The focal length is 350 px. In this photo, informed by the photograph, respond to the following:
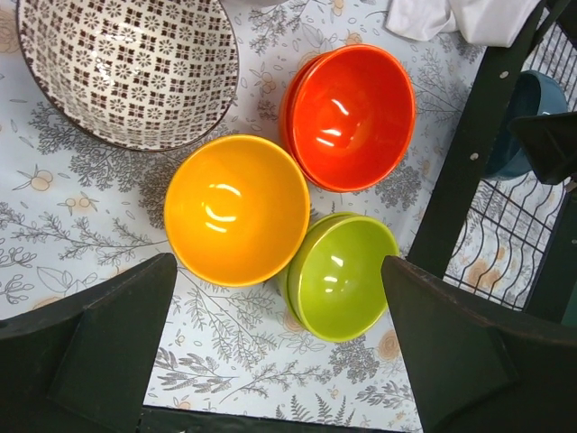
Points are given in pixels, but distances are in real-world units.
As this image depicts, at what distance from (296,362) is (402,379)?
17.3 cm

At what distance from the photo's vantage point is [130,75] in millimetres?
239

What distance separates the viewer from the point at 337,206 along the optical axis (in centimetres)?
36.5

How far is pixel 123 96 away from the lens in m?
0.24

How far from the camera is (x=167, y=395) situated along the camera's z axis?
311 millimetres

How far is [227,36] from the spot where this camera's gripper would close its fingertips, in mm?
156

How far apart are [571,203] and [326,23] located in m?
0.46

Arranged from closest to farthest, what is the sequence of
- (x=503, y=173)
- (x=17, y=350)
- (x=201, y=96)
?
(x=17, y=350) → (x=201, y=96) → (x=503, y=173)

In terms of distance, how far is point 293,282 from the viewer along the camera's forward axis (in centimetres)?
27.9

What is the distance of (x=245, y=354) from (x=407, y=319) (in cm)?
25.3

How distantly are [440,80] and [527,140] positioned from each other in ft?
0.43

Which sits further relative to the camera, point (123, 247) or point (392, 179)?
point (392, 179)

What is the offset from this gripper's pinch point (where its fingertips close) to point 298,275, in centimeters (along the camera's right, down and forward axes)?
(1.5, 2.5, 12.2)

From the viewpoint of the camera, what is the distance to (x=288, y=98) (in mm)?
260

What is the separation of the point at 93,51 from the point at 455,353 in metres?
0.26

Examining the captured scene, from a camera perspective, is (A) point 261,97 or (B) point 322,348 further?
(B) point 322,348

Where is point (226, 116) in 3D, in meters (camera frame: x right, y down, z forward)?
(-0.046, -0.087, 0.298)

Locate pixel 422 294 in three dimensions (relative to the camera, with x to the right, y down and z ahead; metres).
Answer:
(0.044, 0.023, 0.109)

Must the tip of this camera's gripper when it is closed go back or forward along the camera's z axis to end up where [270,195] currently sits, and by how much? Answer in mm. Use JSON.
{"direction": "forward", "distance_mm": 141}

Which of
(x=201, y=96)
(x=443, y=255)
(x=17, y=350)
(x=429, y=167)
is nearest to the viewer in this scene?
(x=17, y=350)

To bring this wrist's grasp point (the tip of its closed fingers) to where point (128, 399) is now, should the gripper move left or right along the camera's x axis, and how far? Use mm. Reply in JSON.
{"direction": "left", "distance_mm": 45}

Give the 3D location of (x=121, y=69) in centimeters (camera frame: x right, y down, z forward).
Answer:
(-10.8, -10.1, 23.6)

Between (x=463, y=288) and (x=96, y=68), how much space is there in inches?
19.34

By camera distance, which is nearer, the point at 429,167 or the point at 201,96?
the point at 201,96

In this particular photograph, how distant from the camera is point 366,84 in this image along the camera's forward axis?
0.29 m

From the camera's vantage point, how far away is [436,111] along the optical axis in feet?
1.35

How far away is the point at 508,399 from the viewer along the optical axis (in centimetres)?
6.8
